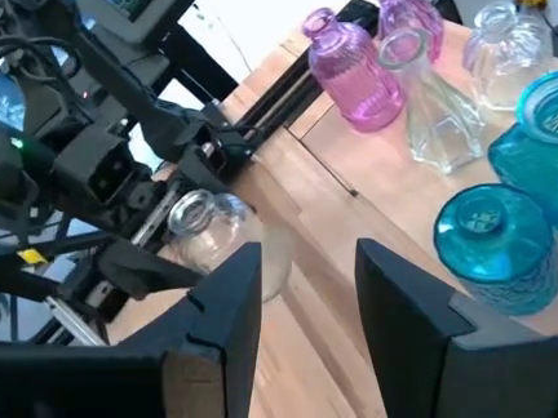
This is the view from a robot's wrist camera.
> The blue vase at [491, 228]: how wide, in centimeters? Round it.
6 centimeters
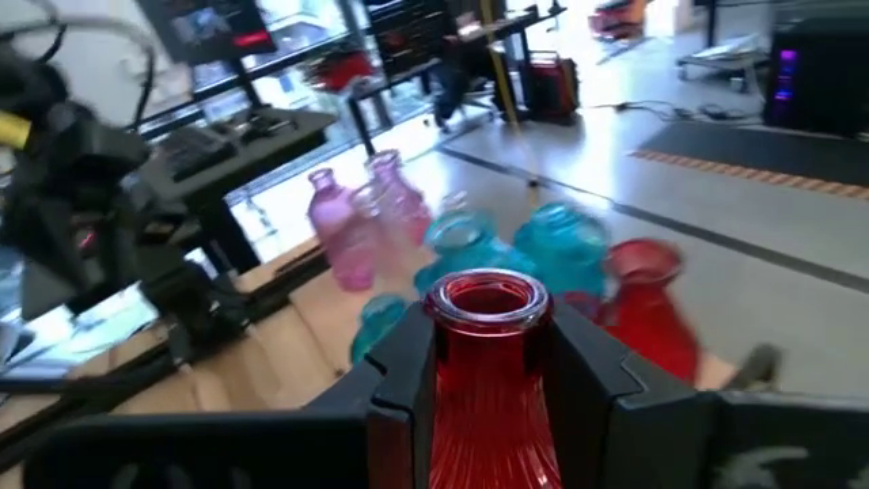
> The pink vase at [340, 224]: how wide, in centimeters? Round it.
5 centimeters
